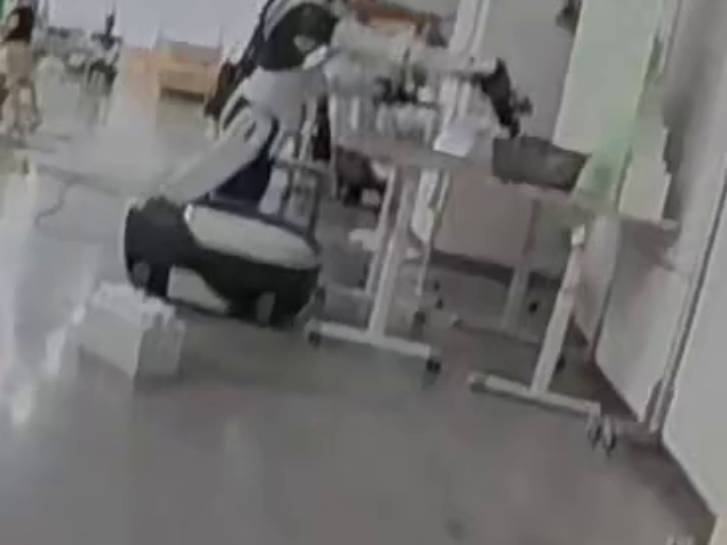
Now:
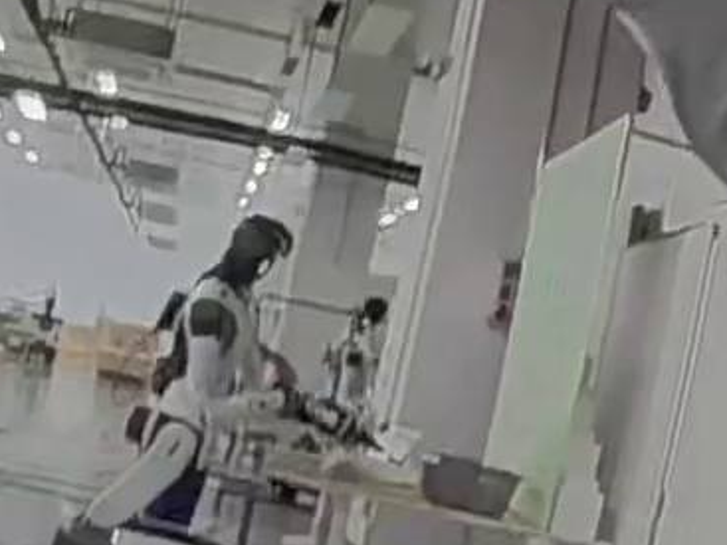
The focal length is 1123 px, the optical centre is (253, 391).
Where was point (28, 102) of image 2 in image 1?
out of view
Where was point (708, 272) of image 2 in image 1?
out of view
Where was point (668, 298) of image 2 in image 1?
out of view
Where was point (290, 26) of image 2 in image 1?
out of view
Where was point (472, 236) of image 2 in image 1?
out of view
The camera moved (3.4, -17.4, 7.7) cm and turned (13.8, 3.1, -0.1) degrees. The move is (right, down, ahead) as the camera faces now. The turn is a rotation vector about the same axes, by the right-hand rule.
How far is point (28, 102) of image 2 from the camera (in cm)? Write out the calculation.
In image 1: out of view, so can't triangulate
Depth by eye ≈ 681.9 cm
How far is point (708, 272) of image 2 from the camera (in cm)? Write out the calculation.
In image 1: out of view, so can't triangulate
Depth by eye ≈ 324.0 cm
